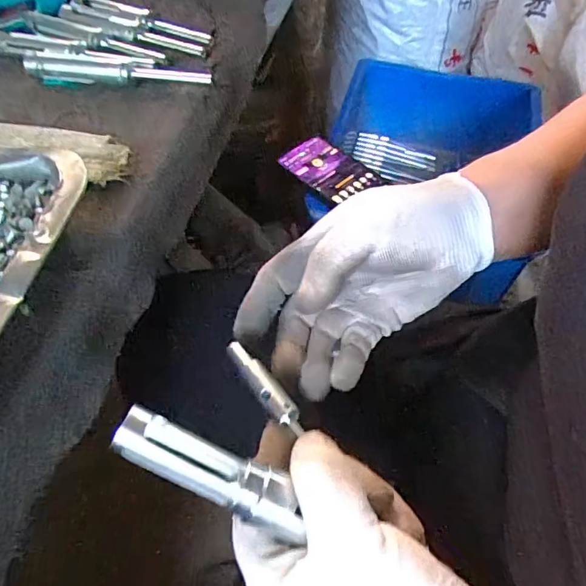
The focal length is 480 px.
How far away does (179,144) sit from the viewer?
31.6cm

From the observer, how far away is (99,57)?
0.340 meters

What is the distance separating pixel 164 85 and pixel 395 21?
0.693 meters

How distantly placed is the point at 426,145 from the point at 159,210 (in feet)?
2.039

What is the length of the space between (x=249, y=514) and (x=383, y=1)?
0.913m

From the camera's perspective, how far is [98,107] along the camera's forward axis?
0.328 metres

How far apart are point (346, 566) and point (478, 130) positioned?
74.4cm

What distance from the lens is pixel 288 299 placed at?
0.914ft

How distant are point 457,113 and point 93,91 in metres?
0.594

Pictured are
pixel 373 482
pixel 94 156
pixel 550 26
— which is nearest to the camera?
pixel 373 482

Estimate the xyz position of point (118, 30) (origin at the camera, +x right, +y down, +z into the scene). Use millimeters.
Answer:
(-132, -198, 362)

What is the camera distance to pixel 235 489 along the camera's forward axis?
185 mm

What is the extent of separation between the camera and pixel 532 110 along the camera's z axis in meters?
0.726

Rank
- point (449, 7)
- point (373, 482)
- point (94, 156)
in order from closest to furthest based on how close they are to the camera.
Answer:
point (373, 482) < point (94, 156) < point (449, 7)

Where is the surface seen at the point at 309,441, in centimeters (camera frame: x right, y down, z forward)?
(0.7, 6.2, 20.1)

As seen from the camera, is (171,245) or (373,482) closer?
(373,482)

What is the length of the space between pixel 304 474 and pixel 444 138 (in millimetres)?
721

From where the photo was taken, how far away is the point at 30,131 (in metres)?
0.299

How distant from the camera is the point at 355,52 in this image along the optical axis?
91.1 centimetres

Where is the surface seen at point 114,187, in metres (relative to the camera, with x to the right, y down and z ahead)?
(-0.102, -0.060, 0.273)

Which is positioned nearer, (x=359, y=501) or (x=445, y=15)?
(x=359, y=501)

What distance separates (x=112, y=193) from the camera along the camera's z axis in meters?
0.273

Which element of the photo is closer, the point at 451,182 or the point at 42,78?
the point at 451,182
